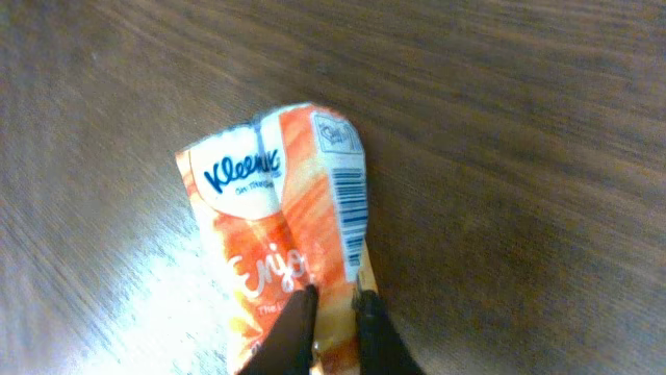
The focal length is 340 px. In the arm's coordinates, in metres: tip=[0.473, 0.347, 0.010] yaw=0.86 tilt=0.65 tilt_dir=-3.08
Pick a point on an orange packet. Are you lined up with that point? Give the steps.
Orange packet: pixel (274, 172)
Where the gripper would land if lowered straight down: (329, 310)
Error right in the picture: about -0.014 m
Error up in the picture: about 0.038 m
Picture right, in the arm's axes = (cos(yaw), sin(yaw)) = (cos(0.86), sin(0.86)) = (0.652, 0.758)
Picture up, in the arm's axes = (-sin(yaw), cos(yaw)) = (-0.758, 0.652)
Move = error right * picture right + error up * picture up = -0.014 * (0.652, 0.758) + 0.038 * (-0.758, 0.652) = (-0.038, 0.014) m
Goal = tip + move = (0.473, 0.347) + (-0.038, 0.014) = (0.435, 0.361) m
Distance to move = sqrt((-0.038)^2 + 0.014^2) = 0.040 m
Lined up (within 0.02 m)? 0.040 >= 0.02, so no
